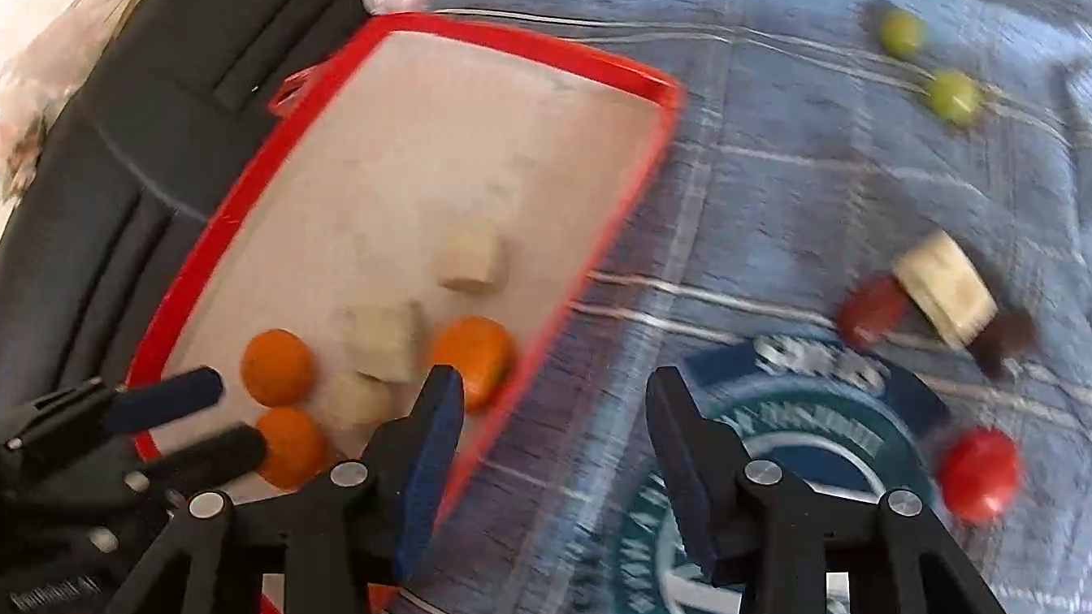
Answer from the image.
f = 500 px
Given the location of the small tan block @ (937, 274), the move that brings the red-rimmed tray @ (431, 124) there in camera terms is 7.6in right, 3.0in down and 5.0in back.
The pale fruit chunk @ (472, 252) is the target; the vertical direction the red-rimmed tray @ (431, 124) needs to travel in the image is down.
If the small tan block @ (937, 274) were picked up and set down at the pale fruit chunk, it would have traveled across the image to the left.
